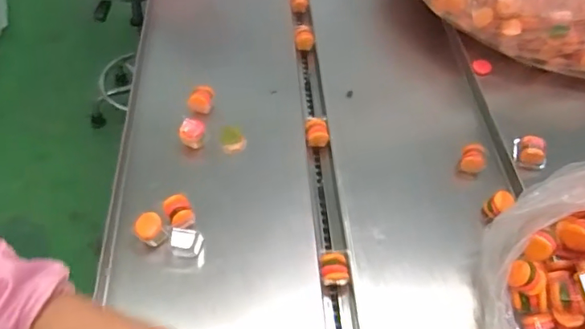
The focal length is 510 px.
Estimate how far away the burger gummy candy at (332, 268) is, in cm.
57.6
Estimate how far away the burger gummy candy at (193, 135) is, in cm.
65.2
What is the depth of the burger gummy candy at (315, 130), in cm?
69.3
